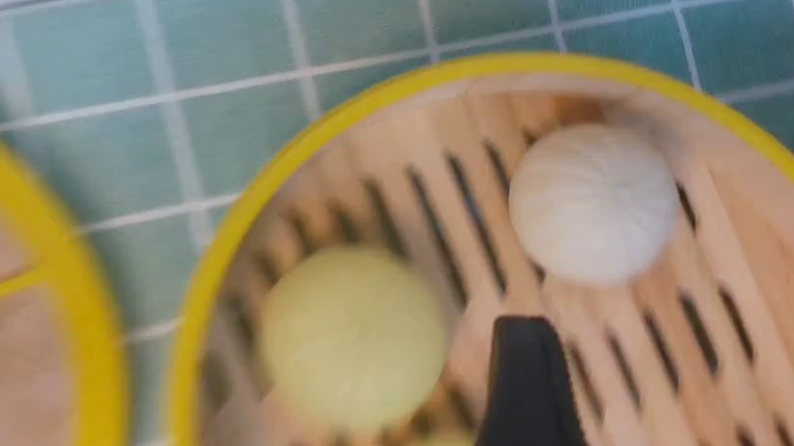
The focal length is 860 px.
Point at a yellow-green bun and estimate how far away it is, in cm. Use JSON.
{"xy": [353, 340], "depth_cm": 23.6}
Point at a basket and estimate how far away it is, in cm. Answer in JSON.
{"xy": [724, 354], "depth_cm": 28.9}
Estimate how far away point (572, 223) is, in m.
0.253
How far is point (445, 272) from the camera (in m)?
0.277
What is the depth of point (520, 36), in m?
0.310
